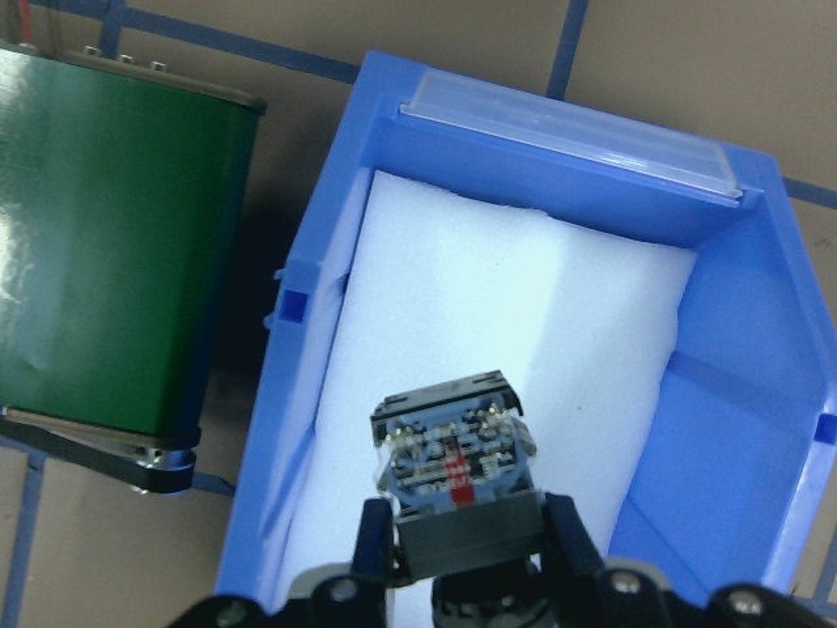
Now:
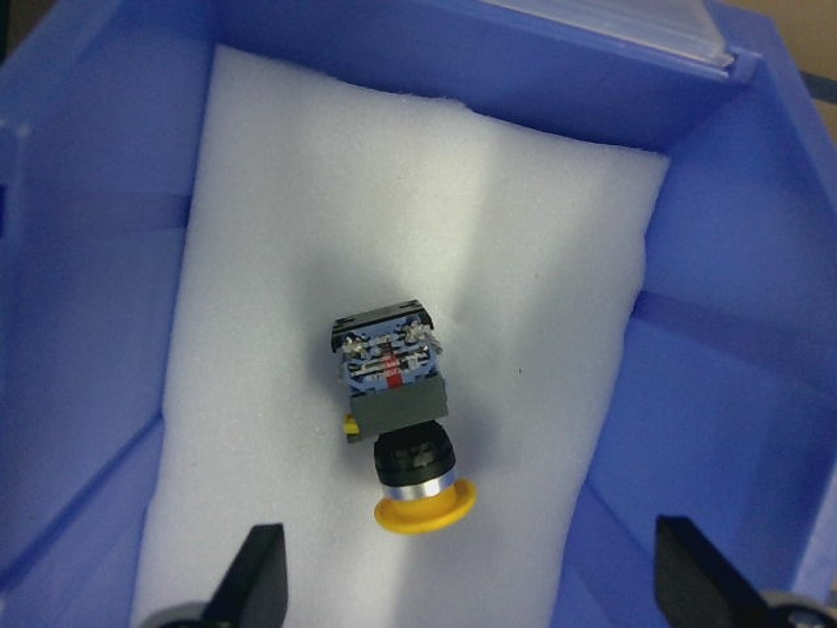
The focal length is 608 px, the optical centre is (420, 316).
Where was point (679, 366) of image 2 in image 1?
[700, 411]
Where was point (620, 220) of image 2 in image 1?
[659, 298]
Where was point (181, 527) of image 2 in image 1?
[322, 514]
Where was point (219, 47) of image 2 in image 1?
[377, 172]
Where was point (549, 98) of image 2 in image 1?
[609, 212]
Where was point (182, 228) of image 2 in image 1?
[342, 296]
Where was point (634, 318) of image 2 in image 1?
[668, 371]
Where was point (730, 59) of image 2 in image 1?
[740, 193]
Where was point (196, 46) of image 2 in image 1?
[367, 177]
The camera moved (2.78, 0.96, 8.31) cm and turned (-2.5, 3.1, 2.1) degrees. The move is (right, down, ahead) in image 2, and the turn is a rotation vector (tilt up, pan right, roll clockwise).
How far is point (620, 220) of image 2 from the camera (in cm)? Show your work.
Match in image 1: (659, 298)
Lens distortion: small
Corrected for the turn = (659, 298) rotated by (2.5, -3.1, -2.1) degrees = (621, 264)
Disparity in y = 264 − 220 = 44 px
Pixels from centre = 264 − 316 = -52 px
Depth = (focal length × move down − pixels from centre × move ahead) / disparity = (608 × 0.96 − (-52) × 8.31) / 44 = (583.68 − (-432.12)) / 44 = 1015.8 / 44 = 23.1 cm
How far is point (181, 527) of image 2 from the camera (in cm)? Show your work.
Match in image 1: (322, 514)
Lens distortion: small
Corrected for the turn = (322, 514) rotated by (2.5, -3.1, -2.1) degrees = (296, 491)
Disparity in x = 296 − 181 = 115 px
Pixels from centre = 296 − 420 = -124 px
Depth = (focal length × move right − pixels from centre × move ahead) / disparity = (608 × 2.78 − (-124) × 8.31) / 115 = (1690.24 − (-1030.44)) / 115 = 2720.68 / 115 = 23.7 cm
